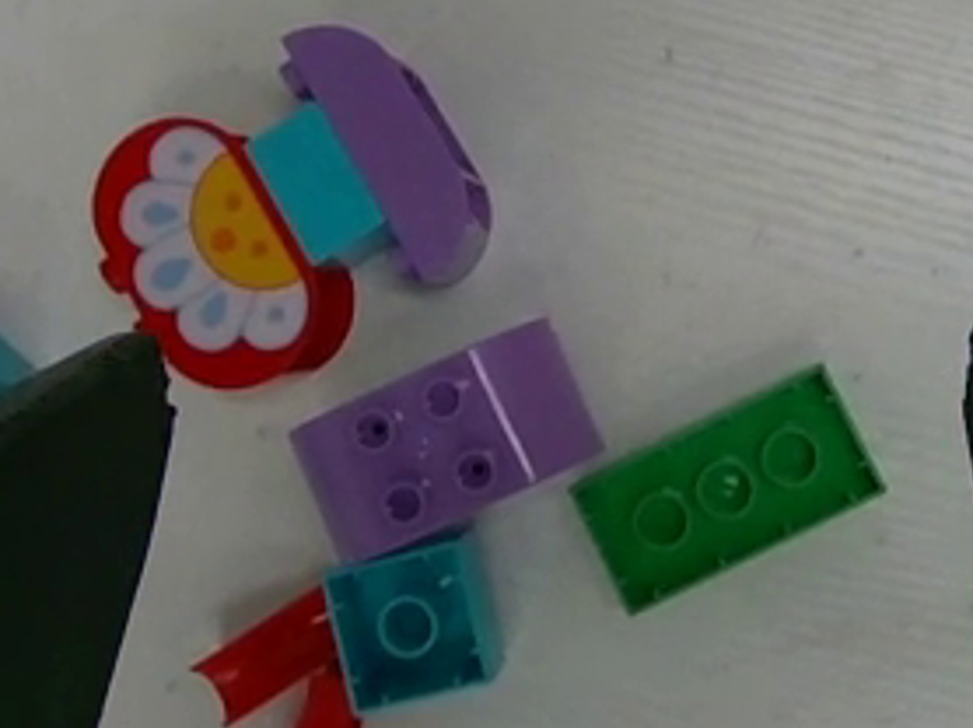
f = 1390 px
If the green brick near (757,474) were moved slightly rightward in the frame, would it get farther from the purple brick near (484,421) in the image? yes
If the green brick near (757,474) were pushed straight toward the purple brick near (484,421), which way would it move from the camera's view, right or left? left
